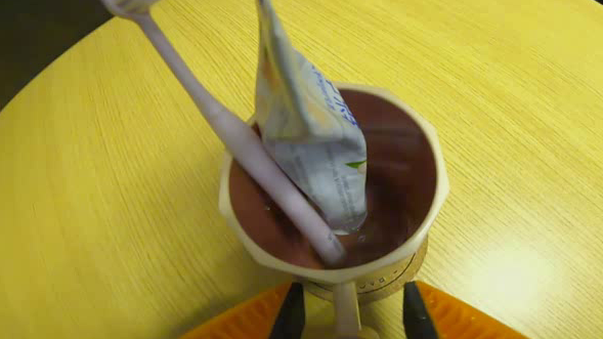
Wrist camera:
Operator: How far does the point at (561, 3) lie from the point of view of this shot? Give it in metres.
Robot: 0.243 m.
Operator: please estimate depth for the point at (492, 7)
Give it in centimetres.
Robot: 25.6 cm.
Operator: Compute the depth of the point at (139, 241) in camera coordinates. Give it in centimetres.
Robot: 21.8 cm.
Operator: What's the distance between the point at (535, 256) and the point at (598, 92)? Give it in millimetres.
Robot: 182 mm.
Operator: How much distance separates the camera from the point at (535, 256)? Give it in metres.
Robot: 0.159 m.
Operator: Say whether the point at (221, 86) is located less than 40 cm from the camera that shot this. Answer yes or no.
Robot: Yes.
